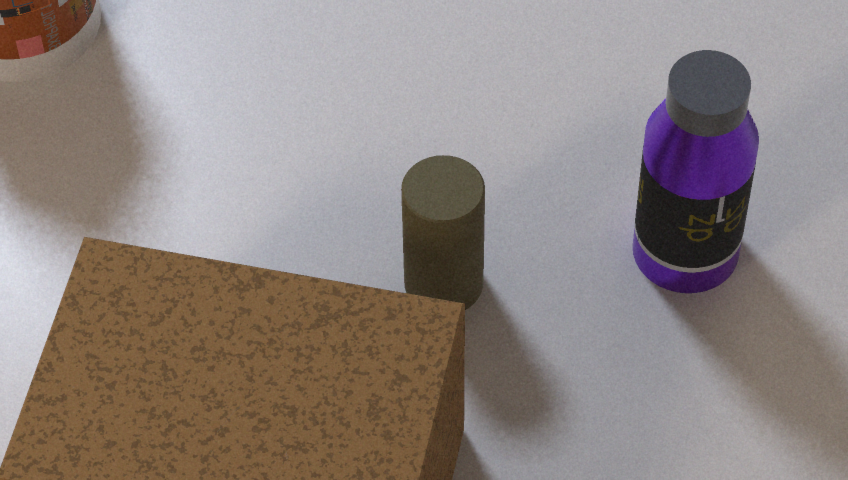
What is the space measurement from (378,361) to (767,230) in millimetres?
211

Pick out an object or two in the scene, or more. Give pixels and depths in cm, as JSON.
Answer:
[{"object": "cylinder", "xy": [443, 229], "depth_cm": 87.1}]

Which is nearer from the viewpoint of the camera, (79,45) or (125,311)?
(125,311)

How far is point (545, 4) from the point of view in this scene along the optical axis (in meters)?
1.010

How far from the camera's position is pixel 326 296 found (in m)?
0.819

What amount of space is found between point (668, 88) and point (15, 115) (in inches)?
11.41

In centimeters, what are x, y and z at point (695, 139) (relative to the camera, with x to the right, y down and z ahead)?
(9.9, -3.7, 85.4)

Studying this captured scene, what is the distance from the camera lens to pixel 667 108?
85.7 centimetres

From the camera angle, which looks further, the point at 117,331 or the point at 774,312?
the point at 774,312

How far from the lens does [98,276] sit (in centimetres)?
82.5

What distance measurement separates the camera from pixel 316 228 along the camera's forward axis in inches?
37.19

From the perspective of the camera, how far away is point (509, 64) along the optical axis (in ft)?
3.254

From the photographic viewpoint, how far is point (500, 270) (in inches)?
36.69

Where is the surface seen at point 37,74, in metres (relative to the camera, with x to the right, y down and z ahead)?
(-0.163, -0.070, 0.988)

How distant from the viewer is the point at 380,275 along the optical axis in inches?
36.66

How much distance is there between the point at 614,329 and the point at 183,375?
194 millimetres

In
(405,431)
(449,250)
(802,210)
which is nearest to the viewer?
(405,431)

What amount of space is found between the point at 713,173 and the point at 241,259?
197 mm
